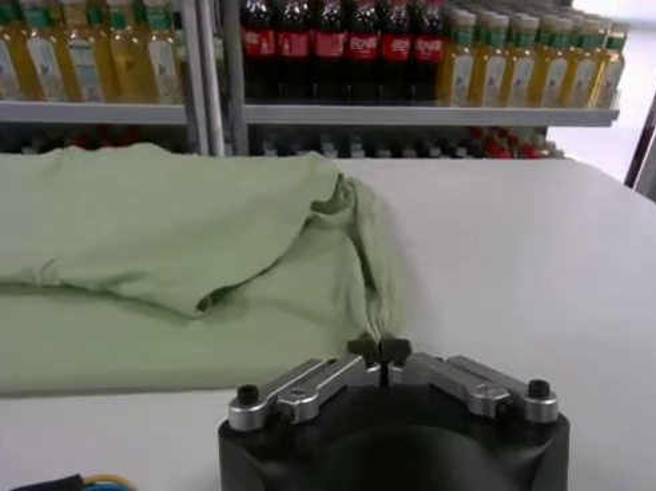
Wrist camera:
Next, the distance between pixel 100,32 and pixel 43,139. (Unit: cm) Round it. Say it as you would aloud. Forty-one centimetres.
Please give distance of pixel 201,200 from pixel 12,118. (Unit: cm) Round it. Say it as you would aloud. Seventy-eight centimetres.
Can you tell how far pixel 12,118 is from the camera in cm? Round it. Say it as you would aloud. Ninety-two centimetres.
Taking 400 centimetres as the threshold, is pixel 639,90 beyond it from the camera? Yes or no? No.
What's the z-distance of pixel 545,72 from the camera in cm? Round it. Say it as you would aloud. Ninety-five centimetres.
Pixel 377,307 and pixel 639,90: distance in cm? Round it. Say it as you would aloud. One hundred eighty-two centimetres.
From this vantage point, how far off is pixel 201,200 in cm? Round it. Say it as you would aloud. Thirty-seven centimetres.
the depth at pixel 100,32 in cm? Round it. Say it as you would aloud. Ninety centimetres.
